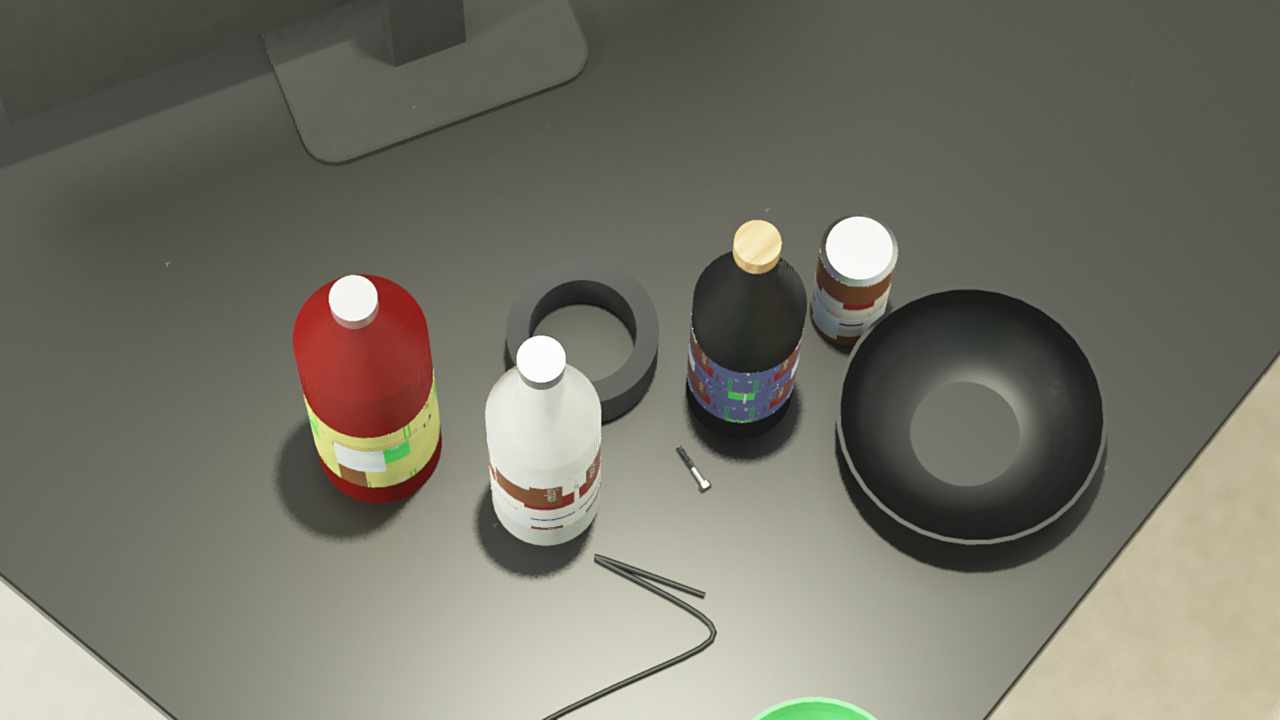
> What's the distance from my viewpoint to the bottle at pixel column 745, row 336? I need it in feet. No need to be exact. Format: JSON
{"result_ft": 8}
> Let me know the depth of the bolt at pixel column 694, row 470. I need it in feet. No need to be exact. Format: JSON
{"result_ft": 8}
> Which is closer to the camera if you compare the surface at column 617, row 633 and the surface at column 23, row 701? Format: JSON
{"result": "surface at column 617, row 633"}
> Guess how far the surface at column 648, row 583 is from the lens. I need it in feet. No need to be exact. Format: JSON
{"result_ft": 8}
> Say the depth of the surface at column 1204, row 469. I need it in feet. No need to be exact. Format: JSON
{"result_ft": 12}
> Judging from the image, how far is the surface at column 635, row 680 from the surface at column 1204, row 469? I need it in feet. No need to be exact. Format: JSON
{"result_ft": 4}
> What depth would a depth sensor at the camera report for the surface at column 635, row 680? I need it in feet. No need to be exact. Format: JSON
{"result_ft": 8}
